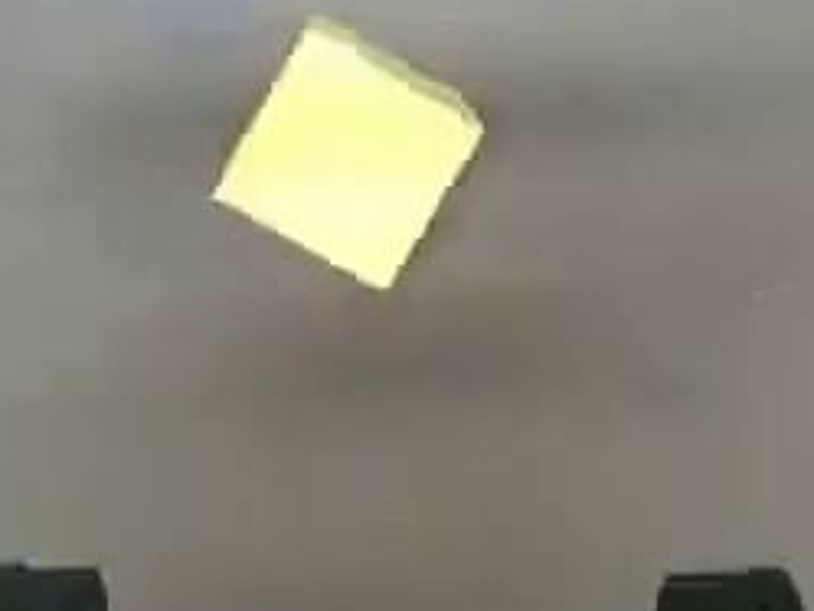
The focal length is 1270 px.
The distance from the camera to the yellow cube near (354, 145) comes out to 0.382 m.
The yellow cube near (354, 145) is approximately 0.061 m in width.
